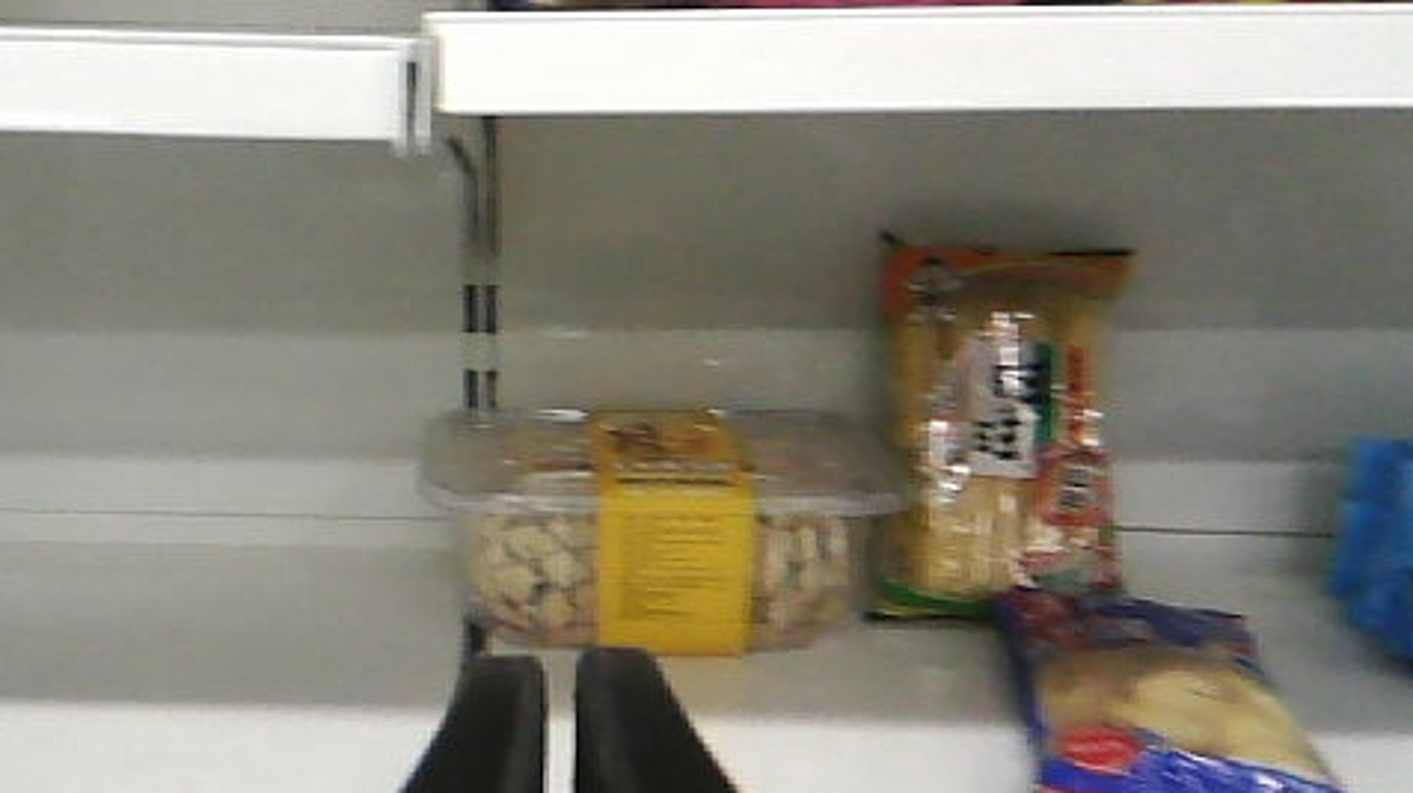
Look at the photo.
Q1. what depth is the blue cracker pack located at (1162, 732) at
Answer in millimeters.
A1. I'd estimate 579 mm.

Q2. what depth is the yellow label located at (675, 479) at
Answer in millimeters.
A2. I'd estimate 694 mm.

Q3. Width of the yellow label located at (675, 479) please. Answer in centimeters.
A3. Best guess: 7.4 cm.

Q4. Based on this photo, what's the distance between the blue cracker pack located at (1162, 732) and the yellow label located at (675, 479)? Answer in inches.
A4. Close to 9.2 in.

